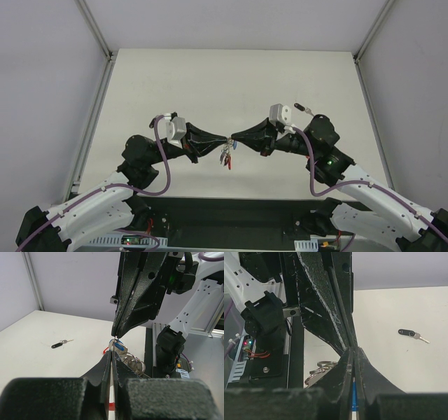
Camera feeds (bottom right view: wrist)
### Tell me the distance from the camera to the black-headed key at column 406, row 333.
Approximately 23.4 inches

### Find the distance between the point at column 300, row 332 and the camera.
Approximately 24.0 inches

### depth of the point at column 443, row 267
Approximately 31.5 inches

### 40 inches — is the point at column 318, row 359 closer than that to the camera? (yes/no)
Yes

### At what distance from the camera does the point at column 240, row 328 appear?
Approximately 24.4 inches

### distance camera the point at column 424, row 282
Approximately 33.3 inches

